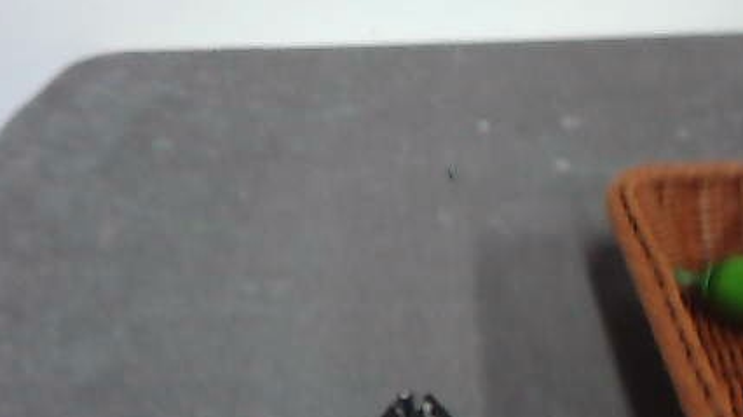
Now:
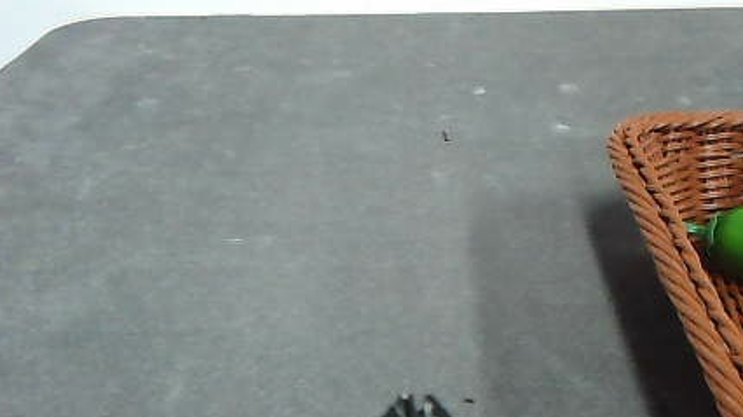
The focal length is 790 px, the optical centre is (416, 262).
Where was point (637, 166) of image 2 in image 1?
[632, 220]
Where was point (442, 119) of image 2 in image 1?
[447, 157]
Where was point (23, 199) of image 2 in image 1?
[47, 247]
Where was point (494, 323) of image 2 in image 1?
[498, 371]
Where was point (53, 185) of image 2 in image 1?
[74, 232]
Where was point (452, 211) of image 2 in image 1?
[458, 255]
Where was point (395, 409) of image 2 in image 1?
on the gripper
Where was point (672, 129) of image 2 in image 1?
[667, 184]
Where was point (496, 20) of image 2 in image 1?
[499, 49]
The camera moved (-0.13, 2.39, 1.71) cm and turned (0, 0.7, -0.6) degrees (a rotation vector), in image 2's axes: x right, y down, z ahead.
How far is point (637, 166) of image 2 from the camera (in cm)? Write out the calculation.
Same point in image 1: (632, 220)
Lens distortion: small
Without the rotation = (632, 220) rotated by (0, -0.7, 0.6) degrees = (622, 222)
Shift in y = 222 − 166 = 56 px
Pixels from centre = 222 − 262 = -40 px
Depth = (focal length × move down − pixels from centre × move ahead) / shift = (790 × 2.39 − (-40) × 1.71) / 56 = (1888.1 − (-68.4)) / 56 = 1956.5 / 56 = 34.9 cm
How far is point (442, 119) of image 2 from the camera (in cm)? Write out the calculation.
Same point in image 1: (447, 157)
Lens distortion: small
Without the rotation = (447, 157) rotated by (0, -0.7, 0.6) degrees = (438, 157)
Shift in y = 157 − 119 = 38 px
Pixels from centre = 157 − 262 = -105 px
Depth = (focal length × move down − pixels from centre × move ahead) / shift = (790 × 2.39 − (-105) × 1.71) / 38 = (1888.1 − (-179.55)) / 38 = 2067.65 / 38 = 54.4 cm
